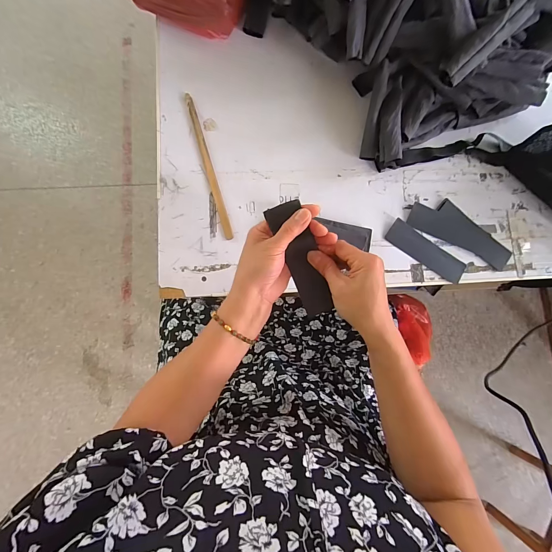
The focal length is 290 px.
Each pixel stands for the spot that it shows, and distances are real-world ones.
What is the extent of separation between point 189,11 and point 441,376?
1482 millimetres

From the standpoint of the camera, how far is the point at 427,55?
0.456 metres

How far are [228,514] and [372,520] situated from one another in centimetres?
11.1

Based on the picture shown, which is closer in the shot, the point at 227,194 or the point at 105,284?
the point at 227,194

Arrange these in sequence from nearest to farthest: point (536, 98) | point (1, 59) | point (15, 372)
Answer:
point (536, 98)
point (15, 372)
point (1, 59)

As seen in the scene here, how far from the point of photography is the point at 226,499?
0.223m

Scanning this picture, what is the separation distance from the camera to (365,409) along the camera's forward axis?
0.503 meters

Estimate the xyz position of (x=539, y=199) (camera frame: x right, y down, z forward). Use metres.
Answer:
(0.497, -0.145, 0.549)

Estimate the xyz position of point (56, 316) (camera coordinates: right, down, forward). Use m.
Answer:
(-0.901, 0.165, 1.193)

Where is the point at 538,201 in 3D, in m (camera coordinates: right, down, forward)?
(0.490, -0.139, 0.544)

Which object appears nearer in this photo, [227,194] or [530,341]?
[227,194]

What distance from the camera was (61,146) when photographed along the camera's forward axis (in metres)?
1.289

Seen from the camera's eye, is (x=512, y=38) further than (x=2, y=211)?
No

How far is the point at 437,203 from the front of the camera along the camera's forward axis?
52.1 centimetres

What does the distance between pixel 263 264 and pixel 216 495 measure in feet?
0.703

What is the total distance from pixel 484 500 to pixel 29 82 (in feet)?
8.878

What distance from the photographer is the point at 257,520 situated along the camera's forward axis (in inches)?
8.38

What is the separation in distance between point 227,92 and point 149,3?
0.195 metres

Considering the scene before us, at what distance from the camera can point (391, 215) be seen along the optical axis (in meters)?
0.511

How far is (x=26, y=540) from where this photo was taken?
0.614 feet

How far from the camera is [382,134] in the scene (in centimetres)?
48.7

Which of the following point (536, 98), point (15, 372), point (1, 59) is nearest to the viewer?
point (536, 98)

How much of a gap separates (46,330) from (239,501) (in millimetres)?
1323
